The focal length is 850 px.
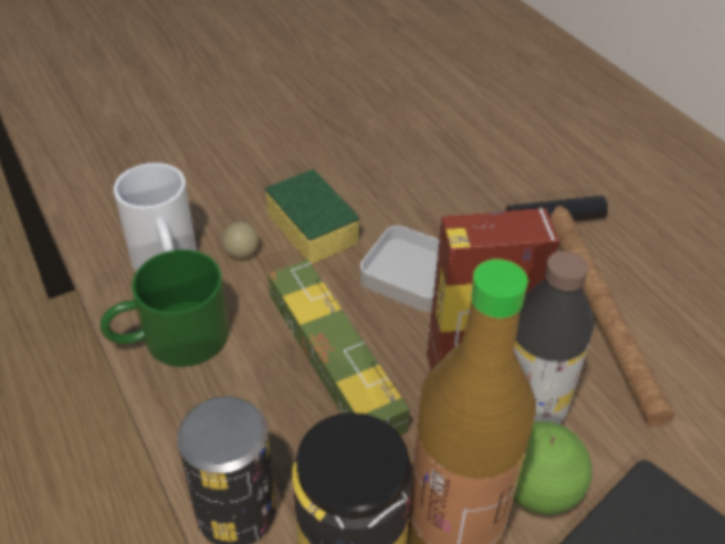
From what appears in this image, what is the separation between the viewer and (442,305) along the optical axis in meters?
0.73

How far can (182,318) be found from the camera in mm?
768

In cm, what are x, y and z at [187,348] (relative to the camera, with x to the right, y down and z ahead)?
(-16.5, 7.2, 79.9)

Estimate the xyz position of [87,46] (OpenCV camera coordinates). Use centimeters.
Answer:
(-40.1, -32.8, 122.2)

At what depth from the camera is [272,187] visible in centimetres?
94.2

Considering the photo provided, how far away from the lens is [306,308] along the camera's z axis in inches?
32.42

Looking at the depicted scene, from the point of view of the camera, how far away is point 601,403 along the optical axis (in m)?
0.80

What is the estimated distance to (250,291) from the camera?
88.7cm

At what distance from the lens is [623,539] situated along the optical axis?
27.23 inches

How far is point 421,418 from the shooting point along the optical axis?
1.875ft

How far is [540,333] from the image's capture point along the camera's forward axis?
671 mm

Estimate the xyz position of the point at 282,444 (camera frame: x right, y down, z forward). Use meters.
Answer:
(-0.072, 0.153, 0.759)
